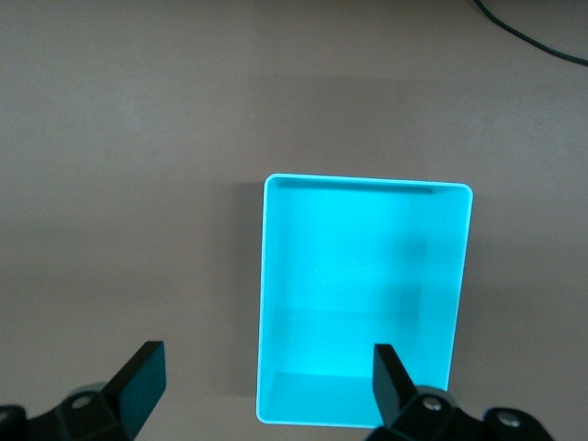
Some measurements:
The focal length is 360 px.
Operator: Determine how far the end effector tips are from the bin seen at column 277, row 304.
1. 21.9 centimeters
2. 63.7 centimeters
3. 108.7 centimeters
4. 37.3 centimeters
Robot: 4. 37.3 centimeters
